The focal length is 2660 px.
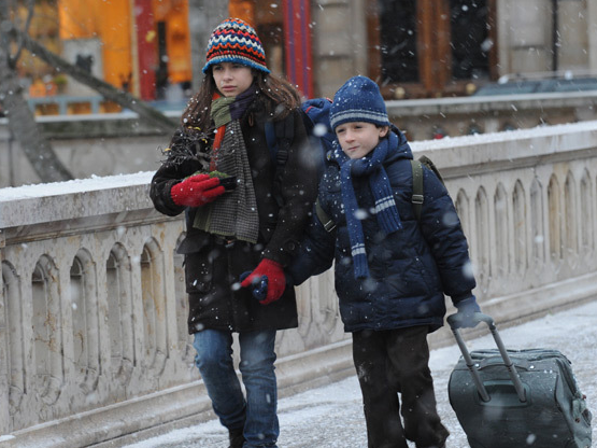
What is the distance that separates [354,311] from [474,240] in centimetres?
717

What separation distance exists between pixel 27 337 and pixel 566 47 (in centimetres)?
3891

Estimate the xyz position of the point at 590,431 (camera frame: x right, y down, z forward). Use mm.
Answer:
(1124, 799, 10271)

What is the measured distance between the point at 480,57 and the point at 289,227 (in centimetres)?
4262

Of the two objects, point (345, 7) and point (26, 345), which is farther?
point (345, 7)

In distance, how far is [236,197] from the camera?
388 inches

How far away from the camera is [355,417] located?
12753 millimetres

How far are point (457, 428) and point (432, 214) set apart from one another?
8.63ft

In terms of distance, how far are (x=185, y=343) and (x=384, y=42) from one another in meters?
40.5

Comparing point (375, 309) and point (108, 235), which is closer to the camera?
point (375, 309)

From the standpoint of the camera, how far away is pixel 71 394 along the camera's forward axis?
1163cm

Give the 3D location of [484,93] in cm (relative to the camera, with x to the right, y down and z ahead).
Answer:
(288, -203, 4130)

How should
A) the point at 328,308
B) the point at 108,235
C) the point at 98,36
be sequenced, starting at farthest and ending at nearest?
1. the point at 98,36
2. the point at 328,308
3. the point at 108,235

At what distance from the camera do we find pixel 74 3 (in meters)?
49.2

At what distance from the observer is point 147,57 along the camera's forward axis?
161 ft

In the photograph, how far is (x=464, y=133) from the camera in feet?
115

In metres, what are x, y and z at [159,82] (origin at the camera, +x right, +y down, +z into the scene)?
(-2.54, -2.59, 48.82)

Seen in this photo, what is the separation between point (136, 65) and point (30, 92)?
6.91 feet

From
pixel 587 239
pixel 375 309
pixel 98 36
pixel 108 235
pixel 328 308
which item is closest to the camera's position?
pixel 375 309

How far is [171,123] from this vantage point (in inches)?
1054

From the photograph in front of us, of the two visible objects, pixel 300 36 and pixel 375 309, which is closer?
pixel 375 309

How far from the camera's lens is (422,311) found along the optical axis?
958cm

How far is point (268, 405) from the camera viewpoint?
32.8 ft
